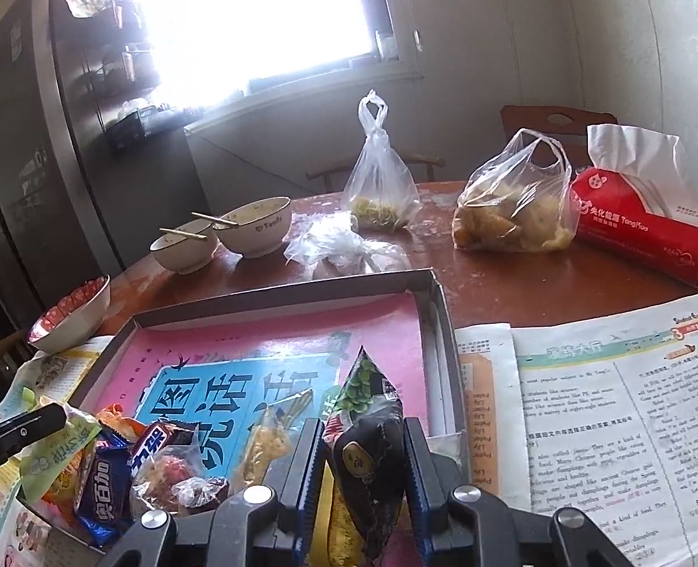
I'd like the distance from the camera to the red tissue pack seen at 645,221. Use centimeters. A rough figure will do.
Roughly 26 cm.
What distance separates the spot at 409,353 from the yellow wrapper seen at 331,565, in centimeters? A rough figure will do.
Roughly 14 cm.
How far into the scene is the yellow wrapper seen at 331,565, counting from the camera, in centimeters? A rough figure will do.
Roughly 10 cm.
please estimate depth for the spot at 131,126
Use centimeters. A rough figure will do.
Roughly 77 cm.
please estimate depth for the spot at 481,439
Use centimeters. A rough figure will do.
Roughly 16 cm.
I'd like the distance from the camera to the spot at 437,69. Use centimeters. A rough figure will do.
Roughly 102 cm.
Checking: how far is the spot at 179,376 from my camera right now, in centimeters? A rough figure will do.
Roughly 26 cm.
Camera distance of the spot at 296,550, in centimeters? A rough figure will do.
Roughly 6 cm.
